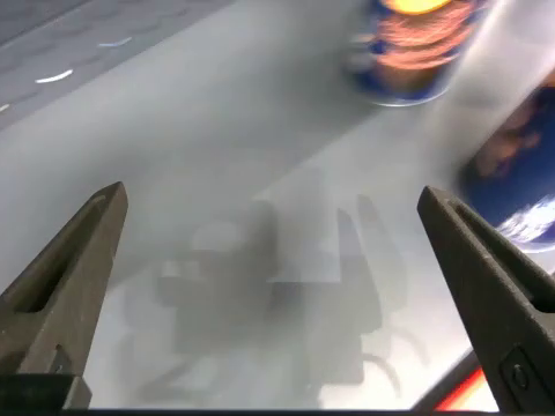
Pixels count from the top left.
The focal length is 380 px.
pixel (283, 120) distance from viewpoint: 10 inches
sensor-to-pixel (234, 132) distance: 10 inches
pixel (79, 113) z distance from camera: 10 inches
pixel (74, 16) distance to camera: 10 inches
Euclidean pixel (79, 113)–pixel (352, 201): 8 inches
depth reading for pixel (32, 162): 9 inches
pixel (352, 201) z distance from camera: 9 inches
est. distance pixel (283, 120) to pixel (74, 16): 6 inches
